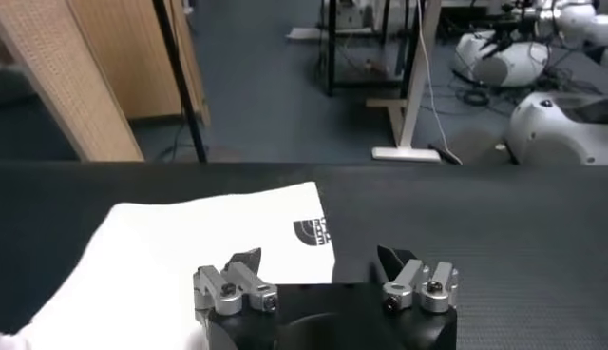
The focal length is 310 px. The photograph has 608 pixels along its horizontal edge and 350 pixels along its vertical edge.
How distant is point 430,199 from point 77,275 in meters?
0.281

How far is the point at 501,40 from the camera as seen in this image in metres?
1.496

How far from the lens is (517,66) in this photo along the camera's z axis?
198.0cm

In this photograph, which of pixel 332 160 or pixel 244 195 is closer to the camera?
pixel 244 195

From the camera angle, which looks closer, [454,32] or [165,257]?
[165,257]

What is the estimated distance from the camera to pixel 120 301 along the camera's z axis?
20.6cm

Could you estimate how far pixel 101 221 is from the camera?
0.263 m

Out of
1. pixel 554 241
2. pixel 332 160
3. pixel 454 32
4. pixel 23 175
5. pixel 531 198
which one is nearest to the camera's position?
pixel 554 241

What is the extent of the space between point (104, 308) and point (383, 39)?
314.3cm

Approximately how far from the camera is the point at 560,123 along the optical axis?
128.9cm

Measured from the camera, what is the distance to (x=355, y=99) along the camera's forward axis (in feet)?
6.734

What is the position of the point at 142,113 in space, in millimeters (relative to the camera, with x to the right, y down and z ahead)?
(-899, -364, 1715)

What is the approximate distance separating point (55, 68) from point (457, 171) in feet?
3.282

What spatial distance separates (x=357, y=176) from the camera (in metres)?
0.296

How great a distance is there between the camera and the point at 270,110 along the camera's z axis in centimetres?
198.0

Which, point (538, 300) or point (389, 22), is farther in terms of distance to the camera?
point (389, 22)

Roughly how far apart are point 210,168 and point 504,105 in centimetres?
217.8

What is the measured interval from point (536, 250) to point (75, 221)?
36.9 centimetres

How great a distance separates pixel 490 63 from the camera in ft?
6.661

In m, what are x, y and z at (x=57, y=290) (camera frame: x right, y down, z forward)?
(-0.173, 0.077, 0.216)

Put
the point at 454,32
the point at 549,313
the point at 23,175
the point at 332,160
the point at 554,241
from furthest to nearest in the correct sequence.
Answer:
the point at 454,32 > the point at 332,160 > the point at 23,175 > the point at 554,241 > the point at 549,313

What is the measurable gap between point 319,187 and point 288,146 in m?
1.408

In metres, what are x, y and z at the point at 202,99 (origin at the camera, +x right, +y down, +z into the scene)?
(-0.597, -0.465, 1.809)
